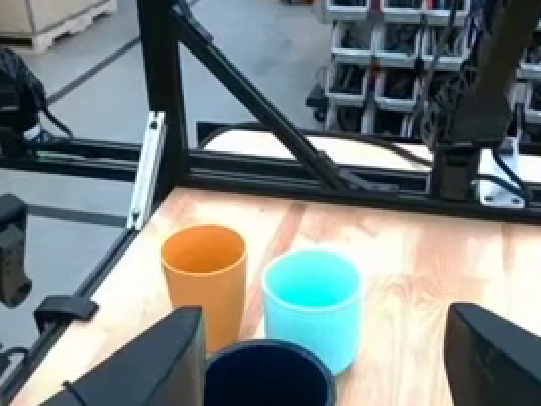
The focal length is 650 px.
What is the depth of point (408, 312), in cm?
64.5
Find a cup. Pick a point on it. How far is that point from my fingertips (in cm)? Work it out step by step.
Where the fingertips would meet: at (323, 330), depth ≈ 10.9 cm
Cup: at (202, 253), depth ≈ 59.4 cm
Forward = object depth − fingertip depth = 59.4 − 10.9 = 48.5 cm
Right of the fingertips ≈ -6.3 cm
Down from the fingertips ≈ 1.3 cm
Straight-line distance = √(forward² + right² + down²) = √(48.5² + (-6.3)² + 1.3²) = 48.9 cm
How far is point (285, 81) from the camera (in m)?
3.388
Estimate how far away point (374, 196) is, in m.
0.805
